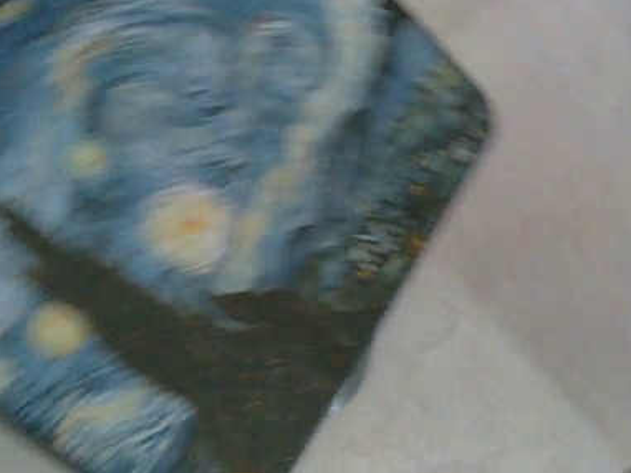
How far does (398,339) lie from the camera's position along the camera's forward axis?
27.7cm

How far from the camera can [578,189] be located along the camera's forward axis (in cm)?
36.0

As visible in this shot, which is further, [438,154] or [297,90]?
[438,154]

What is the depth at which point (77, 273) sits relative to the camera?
149mm

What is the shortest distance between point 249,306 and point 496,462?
175 millimetres

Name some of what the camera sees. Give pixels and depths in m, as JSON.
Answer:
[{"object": "tin", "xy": [146, 195], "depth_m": 0.162}]

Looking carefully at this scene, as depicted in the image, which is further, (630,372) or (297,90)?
(630,372)

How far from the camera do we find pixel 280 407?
0.541ft

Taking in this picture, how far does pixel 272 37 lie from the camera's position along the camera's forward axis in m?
0.191

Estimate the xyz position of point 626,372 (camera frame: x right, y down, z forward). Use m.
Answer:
(0.169, 0.074, 0.343)

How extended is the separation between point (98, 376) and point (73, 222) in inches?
1.41

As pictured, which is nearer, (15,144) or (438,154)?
(15,144)

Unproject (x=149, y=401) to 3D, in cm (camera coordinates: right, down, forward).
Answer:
(-3.8, 3.8, 15.0)

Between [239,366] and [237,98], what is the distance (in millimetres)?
73

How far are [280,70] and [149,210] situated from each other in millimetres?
59

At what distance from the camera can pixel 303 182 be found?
7.26 inches

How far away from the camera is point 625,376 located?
0.341 m

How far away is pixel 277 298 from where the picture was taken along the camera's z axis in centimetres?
17.2
